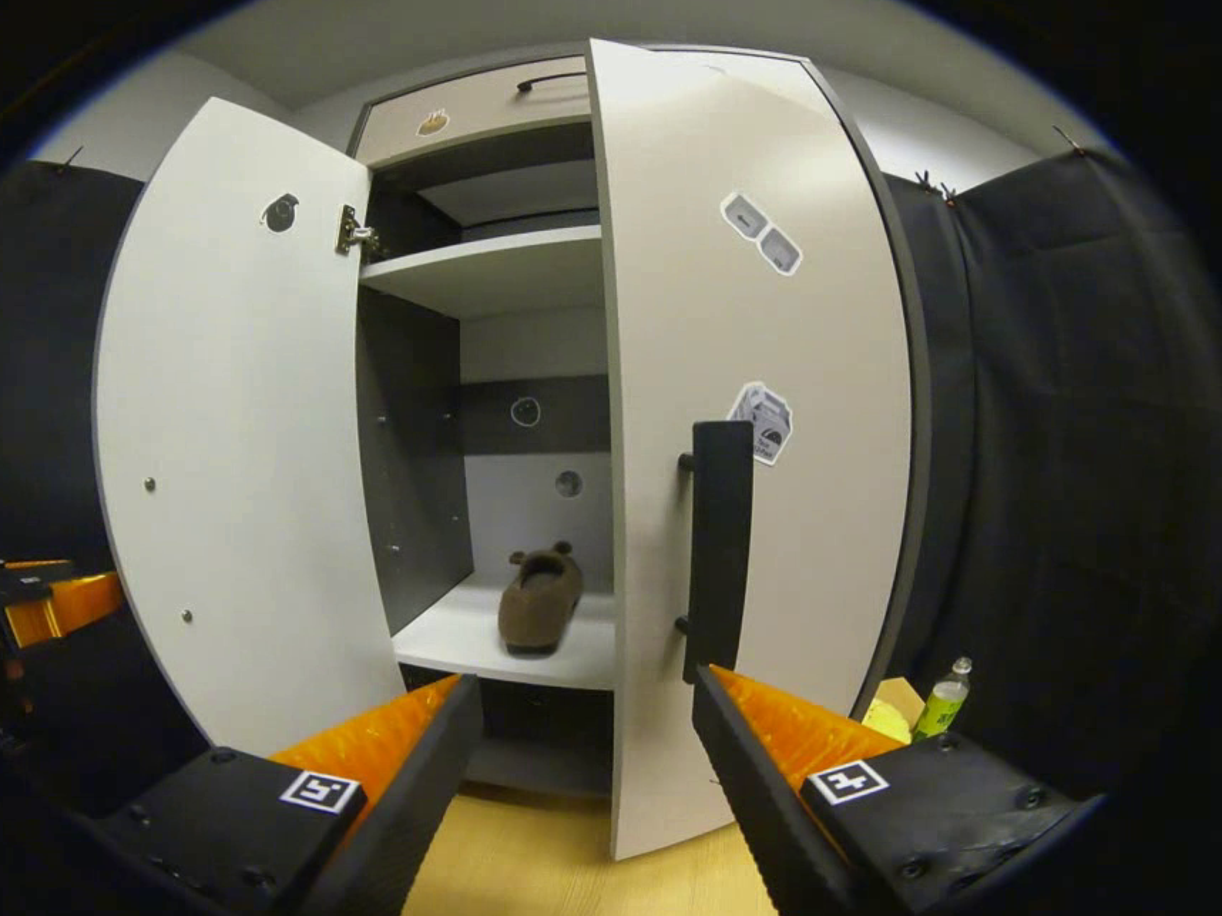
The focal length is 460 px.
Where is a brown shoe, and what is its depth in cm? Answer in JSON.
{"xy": [537, 606], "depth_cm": 44.8}
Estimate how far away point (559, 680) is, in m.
0.387
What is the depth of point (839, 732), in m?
0.083
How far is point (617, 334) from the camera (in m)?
0.260
